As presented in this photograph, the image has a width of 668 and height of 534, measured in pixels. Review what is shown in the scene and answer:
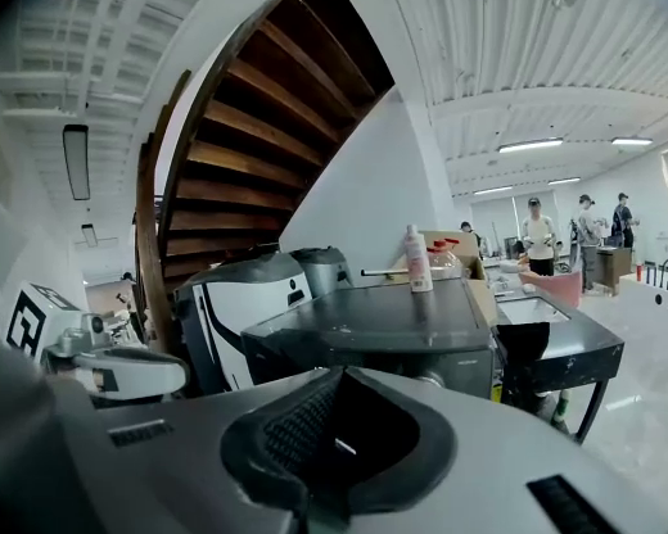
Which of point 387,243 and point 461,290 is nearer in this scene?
point 461,290

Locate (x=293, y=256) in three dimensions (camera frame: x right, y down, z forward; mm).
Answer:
(-304, -82, 1448)

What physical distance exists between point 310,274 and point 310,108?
1347 millimetres

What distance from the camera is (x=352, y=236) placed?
6.021 feet

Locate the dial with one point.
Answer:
(433, 380)

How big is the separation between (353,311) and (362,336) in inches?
7.33

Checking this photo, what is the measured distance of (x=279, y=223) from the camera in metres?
2.159

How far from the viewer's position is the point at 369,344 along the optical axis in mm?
309

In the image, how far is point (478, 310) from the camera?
328 mm

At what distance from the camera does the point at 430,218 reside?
152.2 cm

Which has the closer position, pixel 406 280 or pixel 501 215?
pixel 406 280

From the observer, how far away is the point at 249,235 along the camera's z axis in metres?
2.062

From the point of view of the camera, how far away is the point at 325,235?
1.952 metres

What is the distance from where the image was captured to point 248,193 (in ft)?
5.240

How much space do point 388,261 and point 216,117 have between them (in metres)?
1.678

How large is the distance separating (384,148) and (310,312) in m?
1.654

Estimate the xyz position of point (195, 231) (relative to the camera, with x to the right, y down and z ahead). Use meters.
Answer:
(-1.230, -0.320, 1.533)

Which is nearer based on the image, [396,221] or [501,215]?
[396,221]
